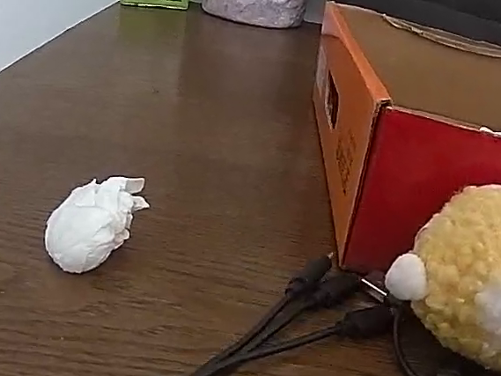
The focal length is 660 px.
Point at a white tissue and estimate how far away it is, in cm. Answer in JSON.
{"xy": [84, 231], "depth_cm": 23.1}
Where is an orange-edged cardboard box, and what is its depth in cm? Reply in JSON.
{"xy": [398, 71], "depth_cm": 41.6}
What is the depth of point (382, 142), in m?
0.222
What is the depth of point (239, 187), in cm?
31.2
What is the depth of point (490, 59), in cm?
39.7
